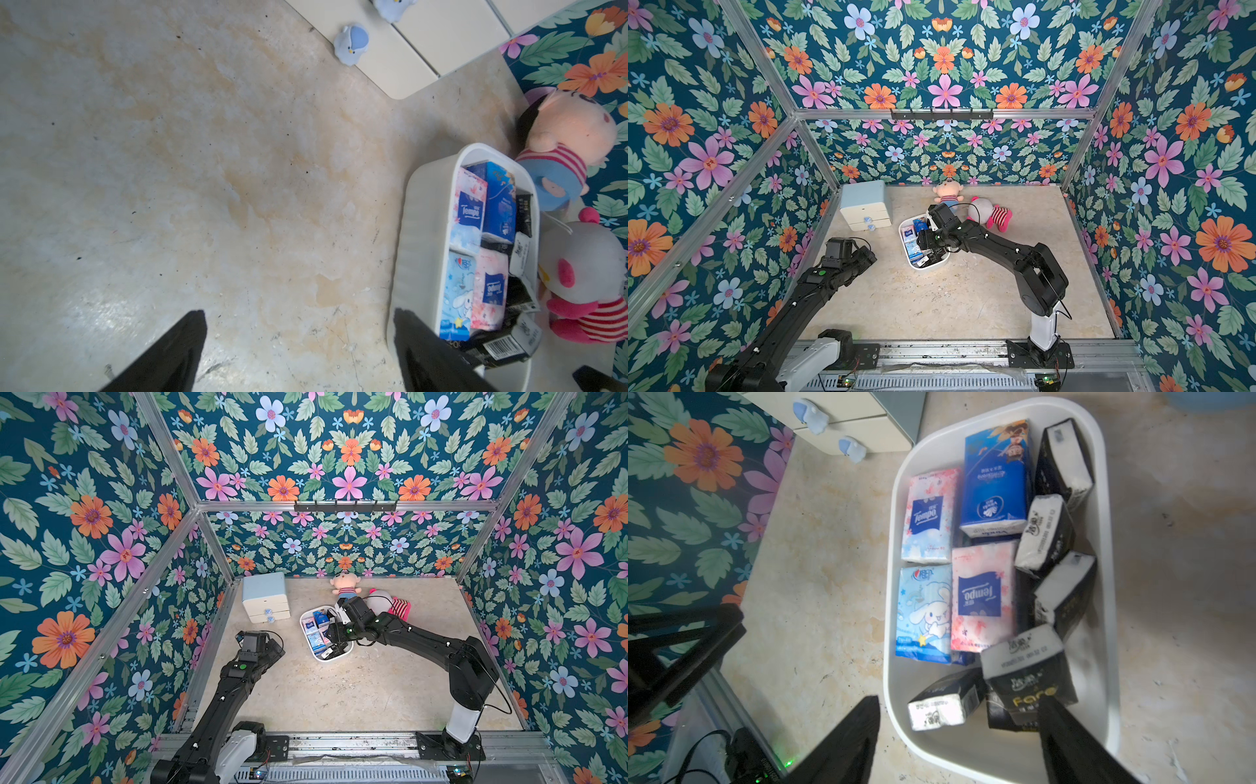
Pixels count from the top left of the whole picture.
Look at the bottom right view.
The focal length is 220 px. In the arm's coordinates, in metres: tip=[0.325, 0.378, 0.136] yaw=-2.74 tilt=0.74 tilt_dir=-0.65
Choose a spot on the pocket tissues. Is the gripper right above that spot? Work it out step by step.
Pocket tissues: pixel (983, 595)
Where the gripper would land: (1004, 663)
Gap right in the image ≈ -0.001 m
Gap up in the image ≈ 0.052 m
Image right, in the arm's axes = (cos(yaw), sin(yaw)) = (cos(-2.74), sin(-2.74)) = (-0.920, -0.391)
Image up, in the arm's axes = (-sin(yaw), cos(yaw)) = (0.391, -0.920)
Move = gap right * image right + gap up * image up = -0.001 * (-0.920, -0.391) + 0.052 * (0.391, -0.920) = (0.021, -0.047) m
Target = tip + move = (0.325, 0.378) + (0.021, -0.047) = (0.346, 0.331) m
Length of the move = sqrt(0.021^2 + (-0.047)^2) = 0.051 m
Lined up (within 0.02 m)? 0.051 >= 0.02, so no
